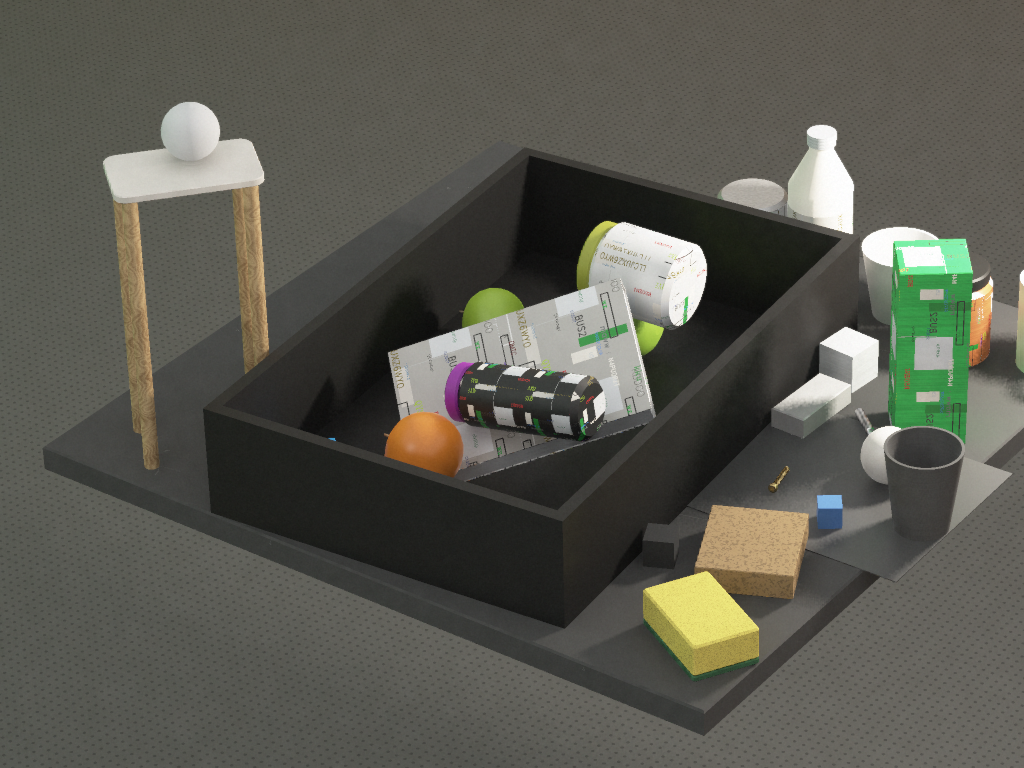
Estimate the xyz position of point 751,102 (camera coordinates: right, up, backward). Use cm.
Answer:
(38.9, 45.7, -638.2)

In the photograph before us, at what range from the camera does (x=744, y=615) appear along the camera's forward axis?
3.594 meters

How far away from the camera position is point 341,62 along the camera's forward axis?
6.537 meters

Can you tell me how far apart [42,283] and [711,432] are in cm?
230.7

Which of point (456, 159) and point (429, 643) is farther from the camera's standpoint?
point (456, 159)

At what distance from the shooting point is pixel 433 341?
3.915 m

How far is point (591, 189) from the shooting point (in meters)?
4.161

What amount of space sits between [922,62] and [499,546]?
9.854 ft

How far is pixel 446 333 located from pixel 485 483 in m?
0.290

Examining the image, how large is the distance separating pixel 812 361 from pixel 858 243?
0.436 ft

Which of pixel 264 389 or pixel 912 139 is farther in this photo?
pixel 912 139

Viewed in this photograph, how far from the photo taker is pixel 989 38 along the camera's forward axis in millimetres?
6556

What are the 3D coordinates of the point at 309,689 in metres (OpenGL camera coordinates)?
(-0.260, -0.392, -5.040)

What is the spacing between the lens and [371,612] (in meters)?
5.183

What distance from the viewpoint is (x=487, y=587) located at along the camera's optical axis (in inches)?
144.82

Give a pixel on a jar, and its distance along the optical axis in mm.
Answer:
(525, 400), 3757 mm

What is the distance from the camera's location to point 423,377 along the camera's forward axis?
153.28 inches

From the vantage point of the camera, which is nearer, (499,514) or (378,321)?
(499,514)
